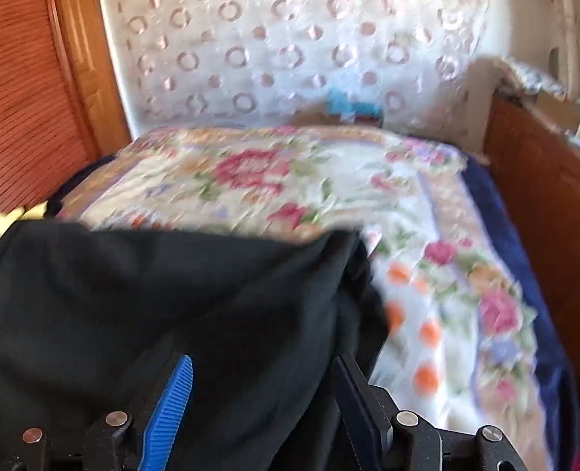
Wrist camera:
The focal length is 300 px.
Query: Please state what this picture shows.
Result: The picture shows a piece of black fabric lying on a bed with a floral cover, with parts of a gripper visible at the bottom edge.
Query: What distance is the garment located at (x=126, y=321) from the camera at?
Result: The garment located at (x=126, y=321) sits 182 mm from the camera.
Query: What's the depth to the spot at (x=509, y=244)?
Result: The estimated depth of the spot at (x=509, y=244) from the camera is 681 mm.
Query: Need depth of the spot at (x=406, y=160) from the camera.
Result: The distance between the lens and the spot at (x=406, y=160) is 999 mm.
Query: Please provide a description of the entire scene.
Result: A black cloth is spread in the foreground over bedding decorated with pink flowers and green leaves on a pale background. Behind the bed is a light-coloured surface with a pattern of rings, and reddish-brown wooden surfaces stand on both sides. Dark gripper parts, one with a blue strip, appear along the bottom of the view.
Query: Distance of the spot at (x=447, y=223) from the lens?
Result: The photo places the spot at (x=447, y=223) at a depth of 732 mm.
